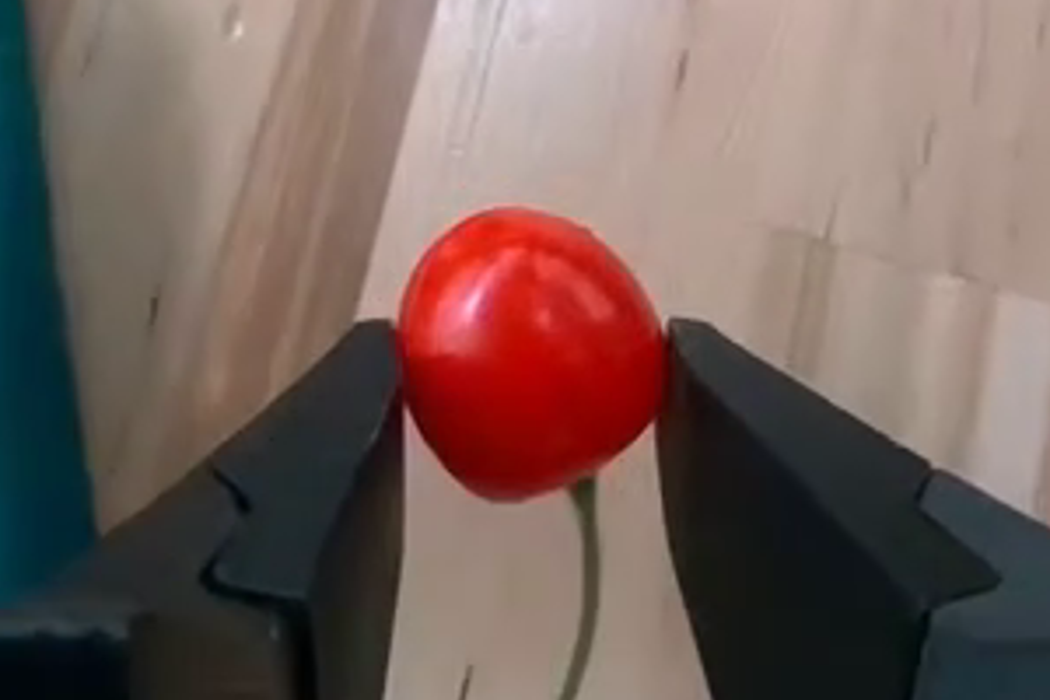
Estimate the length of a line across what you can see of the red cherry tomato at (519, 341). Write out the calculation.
Physical size ≈ 2.4 cm
Edges: (448, 235), (601, 465)
Apparent size = √((601 − 448)² + (465 − 235)²) = 276 px
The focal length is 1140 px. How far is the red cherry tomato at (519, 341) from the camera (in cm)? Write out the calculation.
Depth = focal length × physical size / apparent size = 1140 × 2.4 / 276 = 9.9 cm
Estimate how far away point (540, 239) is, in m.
0.10
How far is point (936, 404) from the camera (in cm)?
14.1
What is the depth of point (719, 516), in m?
0.09
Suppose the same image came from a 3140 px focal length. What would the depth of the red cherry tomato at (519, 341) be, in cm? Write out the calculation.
Depth = focal length × physical size / apparent size = 3140 × 2.4 / 276 = 27.3 cm
